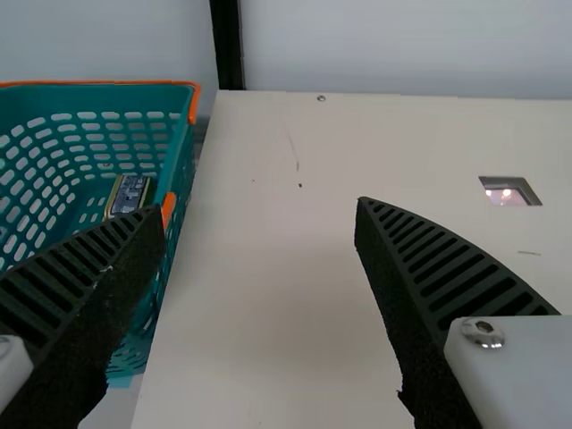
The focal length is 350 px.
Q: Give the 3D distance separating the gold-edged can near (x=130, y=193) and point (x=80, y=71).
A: 29 centimetres
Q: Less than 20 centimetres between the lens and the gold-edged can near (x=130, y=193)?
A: No
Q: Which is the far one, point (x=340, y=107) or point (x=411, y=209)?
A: Point (x=340, y=107)
